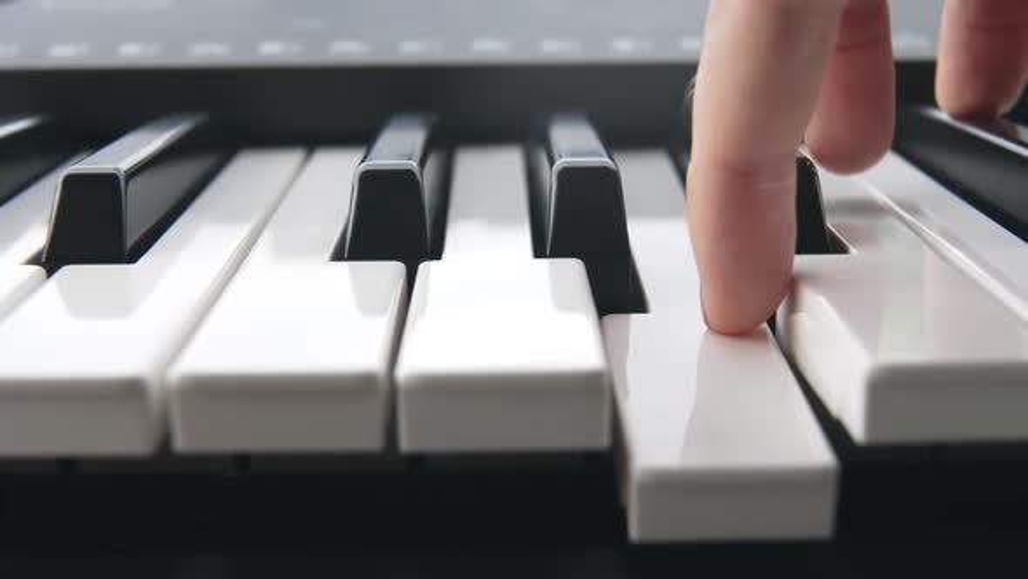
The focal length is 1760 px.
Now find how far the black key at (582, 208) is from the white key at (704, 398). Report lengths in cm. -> 5.4
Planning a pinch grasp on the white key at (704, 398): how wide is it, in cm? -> 2.3
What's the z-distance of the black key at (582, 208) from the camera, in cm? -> 27.6
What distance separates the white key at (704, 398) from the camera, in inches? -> 9.1
